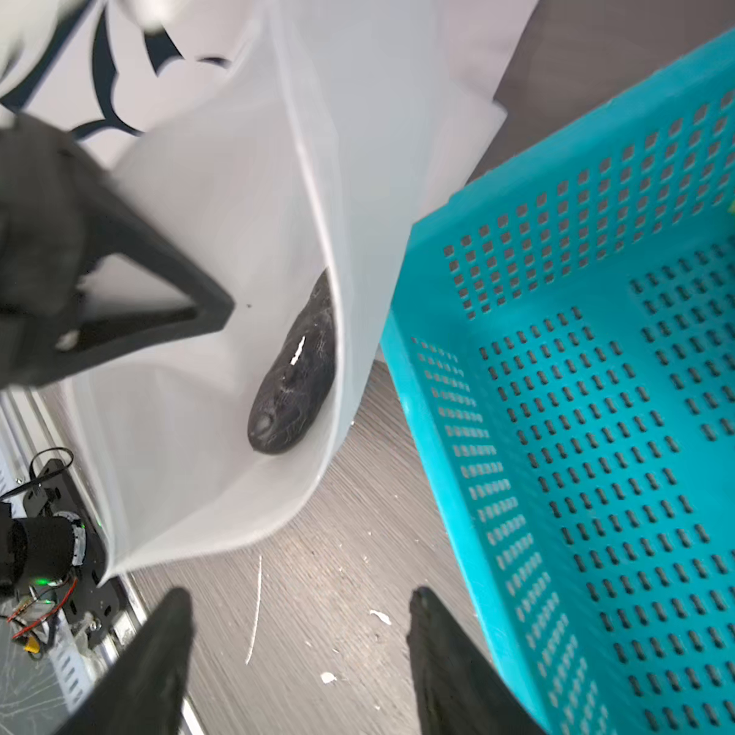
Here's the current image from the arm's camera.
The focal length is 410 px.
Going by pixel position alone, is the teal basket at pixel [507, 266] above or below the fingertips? above
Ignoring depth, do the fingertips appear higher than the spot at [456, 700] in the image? yes
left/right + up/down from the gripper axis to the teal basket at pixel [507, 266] right: 4.8 inches, up: 1.1 inches
